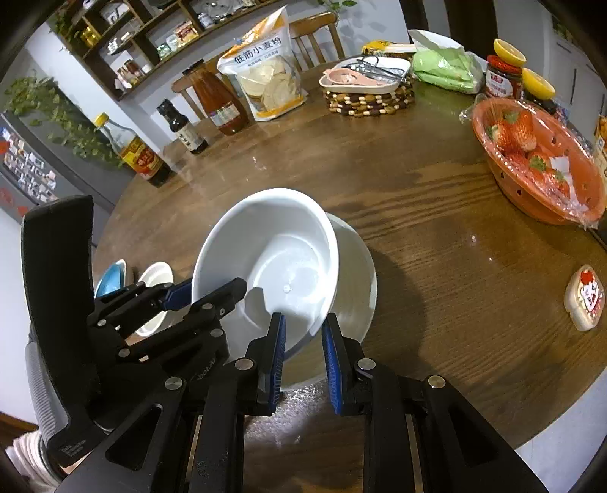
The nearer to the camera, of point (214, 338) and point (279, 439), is point (214, 338).
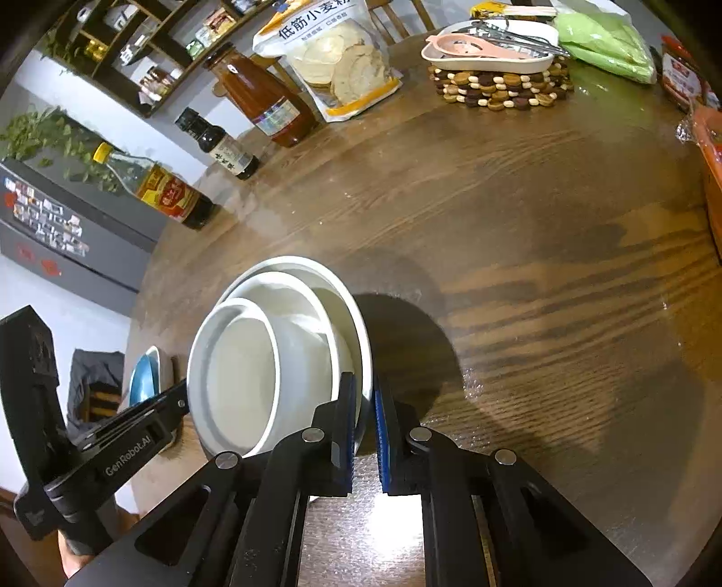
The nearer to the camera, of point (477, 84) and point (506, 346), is point (506, 346).
